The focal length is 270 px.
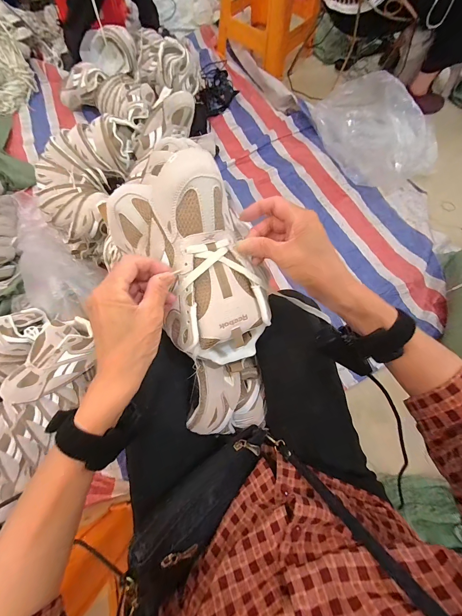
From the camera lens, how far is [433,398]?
0.271 metres

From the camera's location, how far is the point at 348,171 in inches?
41.73

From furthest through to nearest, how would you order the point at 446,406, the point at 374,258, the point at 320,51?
the point at 320,51 → the point at 374,258 → the point at 446,406

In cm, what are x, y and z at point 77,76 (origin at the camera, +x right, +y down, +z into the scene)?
(-58.4, -88.0, 103.9)

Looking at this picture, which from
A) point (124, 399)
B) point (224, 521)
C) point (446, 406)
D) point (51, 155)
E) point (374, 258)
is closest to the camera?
point (124, 399)

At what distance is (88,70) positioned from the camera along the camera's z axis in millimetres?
1033

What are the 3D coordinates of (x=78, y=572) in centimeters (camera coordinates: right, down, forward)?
(-27.8, 48.1, 49.7)

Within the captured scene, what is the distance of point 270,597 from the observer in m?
0.241

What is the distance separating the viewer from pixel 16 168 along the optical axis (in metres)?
1.044

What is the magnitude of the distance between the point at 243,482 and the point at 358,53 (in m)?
1.831

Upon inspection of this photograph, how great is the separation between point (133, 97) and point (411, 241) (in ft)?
3.834

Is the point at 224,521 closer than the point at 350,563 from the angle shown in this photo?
No

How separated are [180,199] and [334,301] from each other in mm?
185

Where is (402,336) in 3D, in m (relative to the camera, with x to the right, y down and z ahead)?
(0.167, 0.028, 0.267)

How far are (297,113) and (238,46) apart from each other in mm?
463

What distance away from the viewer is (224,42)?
127.9 cm

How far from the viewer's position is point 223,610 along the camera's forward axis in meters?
0.243

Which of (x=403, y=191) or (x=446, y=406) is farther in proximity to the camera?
(x=403, y=191)

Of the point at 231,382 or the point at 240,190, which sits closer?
the point at 231,382

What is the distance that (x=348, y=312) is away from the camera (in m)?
0.276

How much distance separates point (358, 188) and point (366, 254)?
0.277m

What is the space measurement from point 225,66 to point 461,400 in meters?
1.571

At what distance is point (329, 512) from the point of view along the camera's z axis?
298mm
